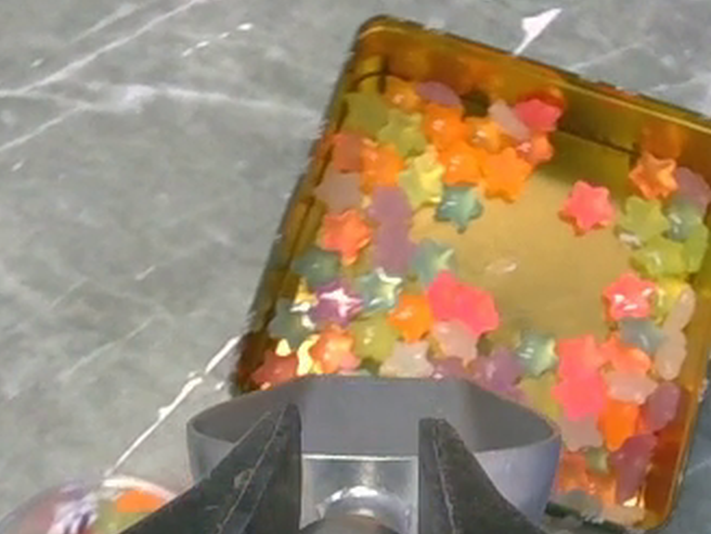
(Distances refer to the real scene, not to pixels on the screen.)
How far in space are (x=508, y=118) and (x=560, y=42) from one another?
6.1 cm

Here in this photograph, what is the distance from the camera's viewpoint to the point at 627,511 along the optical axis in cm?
36.4

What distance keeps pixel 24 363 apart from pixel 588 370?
235 mm

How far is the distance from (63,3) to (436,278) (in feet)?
0.710

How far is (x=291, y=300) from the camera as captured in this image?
15.64 inches

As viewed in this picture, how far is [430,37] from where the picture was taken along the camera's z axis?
0.389 meters

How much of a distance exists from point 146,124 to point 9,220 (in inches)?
2.85

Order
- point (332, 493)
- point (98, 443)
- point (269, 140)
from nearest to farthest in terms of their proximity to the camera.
point (332, 493) → point (98, 443) → point (269, 140)

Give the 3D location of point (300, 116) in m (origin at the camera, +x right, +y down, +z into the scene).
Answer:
(-0.025, -0.068, 0.432)

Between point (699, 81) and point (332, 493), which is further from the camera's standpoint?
point (699, 81)

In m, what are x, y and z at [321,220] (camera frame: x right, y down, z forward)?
(-0.014, -0.020, 0.408)

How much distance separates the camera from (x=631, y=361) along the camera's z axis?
1.267 feet

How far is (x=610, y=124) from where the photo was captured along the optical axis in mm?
409

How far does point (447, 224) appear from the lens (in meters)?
0.410

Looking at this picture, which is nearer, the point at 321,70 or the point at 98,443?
the point at 98,443

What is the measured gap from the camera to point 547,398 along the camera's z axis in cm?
38.3

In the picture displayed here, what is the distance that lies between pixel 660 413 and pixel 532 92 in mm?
145

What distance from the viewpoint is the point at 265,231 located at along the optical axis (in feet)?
1.363

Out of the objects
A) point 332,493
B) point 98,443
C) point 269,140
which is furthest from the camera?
point 269,140

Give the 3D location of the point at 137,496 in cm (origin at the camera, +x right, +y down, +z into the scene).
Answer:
(-8.7, 9.2, 37.8)

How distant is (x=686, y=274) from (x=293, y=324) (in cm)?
17.0

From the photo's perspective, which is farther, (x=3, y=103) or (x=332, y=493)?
(x=3, y=103)

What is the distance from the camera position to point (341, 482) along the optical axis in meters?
0.145
